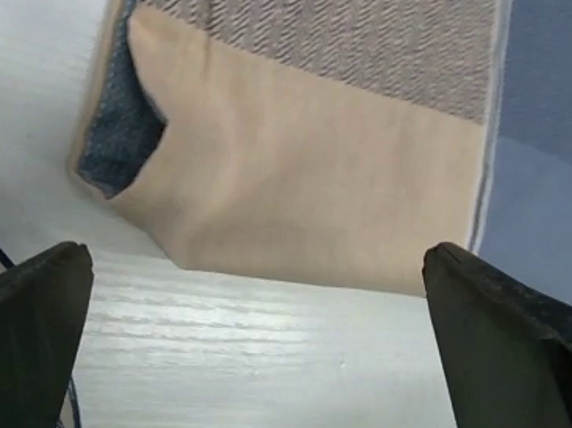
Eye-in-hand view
I need to know: is the surface at (438, 253) nearer the camera than the surface at (466, 211) is? Yes
From the camera's point of view, which is nearer: the surface at (558, 389) or the surface at (228, 277)? The surface at (558, 389)
What's the depth to the surface at (205, 161)? (in cm) Roughly is fine. 19 centimetres
How far is the surface at (114, 42) from me, looking through this camera? (in cm) Roughly is fine. 18 centimetres
